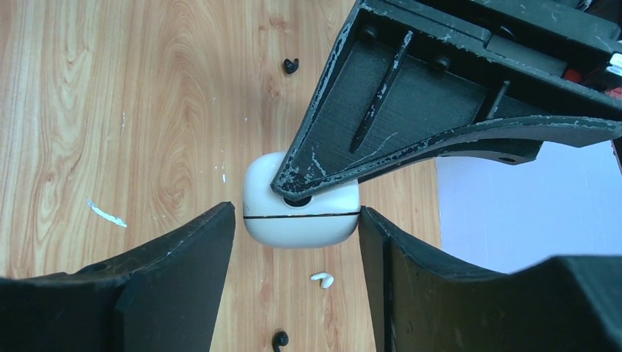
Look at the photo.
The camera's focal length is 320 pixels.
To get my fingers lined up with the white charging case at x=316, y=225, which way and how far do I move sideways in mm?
10 mm to the right.

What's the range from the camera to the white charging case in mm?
The camera is 133 mm from the white charging case.

